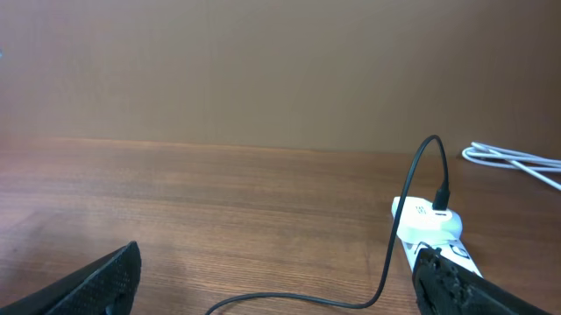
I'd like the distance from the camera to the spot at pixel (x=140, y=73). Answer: 0.613m
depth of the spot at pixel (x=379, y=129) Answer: 0.608m
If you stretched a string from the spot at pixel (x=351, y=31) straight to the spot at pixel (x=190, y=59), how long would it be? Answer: 0.325m
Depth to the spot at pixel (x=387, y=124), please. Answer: 0.602m
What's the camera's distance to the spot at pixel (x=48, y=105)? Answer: 0.671m
